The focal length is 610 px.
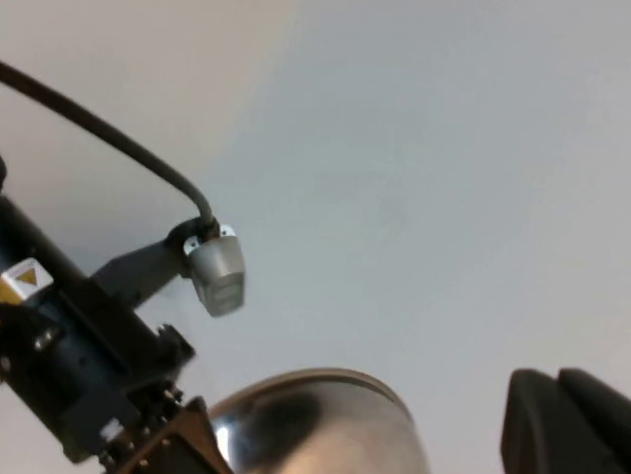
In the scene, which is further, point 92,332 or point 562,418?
point 92,332

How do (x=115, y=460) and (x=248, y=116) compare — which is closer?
(x=115, y=460)

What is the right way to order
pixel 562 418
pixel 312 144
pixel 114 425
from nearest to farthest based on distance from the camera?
1. pixel 562 418
2. pixel 114 425
3. pixel 312 144

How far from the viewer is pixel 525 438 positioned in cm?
10.5

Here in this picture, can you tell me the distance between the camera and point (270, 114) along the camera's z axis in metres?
0.704

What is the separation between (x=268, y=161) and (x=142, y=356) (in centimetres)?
48.0

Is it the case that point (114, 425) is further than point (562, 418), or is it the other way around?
point (114, 425)

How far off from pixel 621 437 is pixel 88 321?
0.208 m

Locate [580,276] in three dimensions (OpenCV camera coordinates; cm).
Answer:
(28.1, 4.2, 65.2)

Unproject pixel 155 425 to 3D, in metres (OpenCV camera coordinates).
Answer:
(-0.063, 0.075, 0.241)

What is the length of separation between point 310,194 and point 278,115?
0.097m

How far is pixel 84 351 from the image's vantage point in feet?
0.798

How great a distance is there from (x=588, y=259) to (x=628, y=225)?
5.2 centimetres

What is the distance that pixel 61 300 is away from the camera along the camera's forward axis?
0.252 meters

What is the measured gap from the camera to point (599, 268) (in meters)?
0.648

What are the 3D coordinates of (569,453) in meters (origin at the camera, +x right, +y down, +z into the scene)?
(0.035, 0.030, 0.085)

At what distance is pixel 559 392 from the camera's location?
0.103m

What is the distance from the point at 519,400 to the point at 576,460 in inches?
1.04

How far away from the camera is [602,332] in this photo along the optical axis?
64.9cm

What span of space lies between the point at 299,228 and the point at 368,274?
9.7cm

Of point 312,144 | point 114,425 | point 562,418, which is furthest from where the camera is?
point 312,144

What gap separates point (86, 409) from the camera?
0.229 metres

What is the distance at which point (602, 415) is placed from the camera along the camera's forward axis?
0.096 meters
